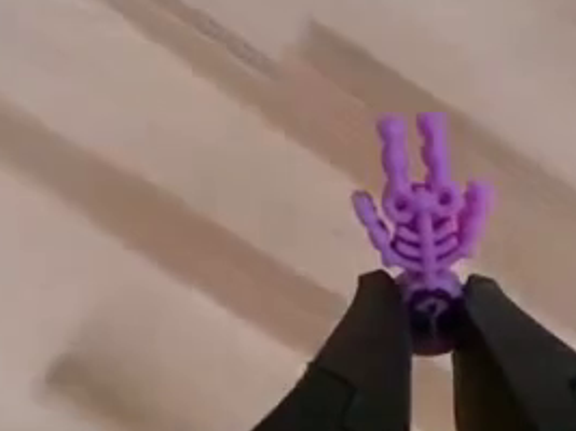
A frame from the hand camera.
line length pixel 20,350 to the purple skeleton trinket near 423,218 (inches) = 4.8
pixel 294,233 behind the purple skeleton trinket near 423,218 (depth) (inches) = 2.9
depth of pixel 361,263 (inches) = 7.0
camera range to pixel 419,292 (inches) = 3.8
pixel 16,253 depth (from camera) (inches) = 7.0
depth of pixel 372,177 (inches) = 6.8
